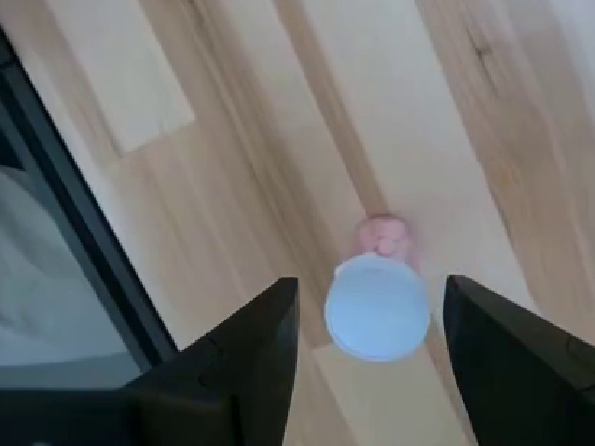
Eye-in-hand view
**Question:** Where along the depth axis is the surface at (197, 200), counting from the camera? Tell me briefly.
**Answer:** In this image, the depth of the surface at (197, 200) is roughly 18.1 centimeters.

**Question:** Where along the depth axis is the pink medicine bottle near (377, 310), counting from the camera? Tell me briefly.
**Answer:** In this image, the depth of the pink medicine bottle near (377, 310) is roughly 11.1 centimeters.

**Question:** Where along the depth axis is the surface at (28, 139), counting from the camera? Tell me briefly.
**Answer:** In this image, the depth of the surface at (28, 139) is roughly 18.5 centimeters.

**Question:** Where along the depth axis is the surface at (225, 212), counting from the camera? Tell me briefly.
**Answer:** In this image, the depth of the surface at (225, 212) is roughly 18.0 centimeters.

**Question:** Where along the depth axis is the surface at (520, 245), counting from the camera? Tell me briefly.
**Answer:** In this image, the depth of the surface at (520, 245) is roughly 16.2 centimeters.

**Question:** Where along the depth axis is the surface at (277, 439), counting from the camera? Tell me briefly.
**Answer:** In this image, the depth of the surface at (277, 439) is roughly 8.4 centimeters.

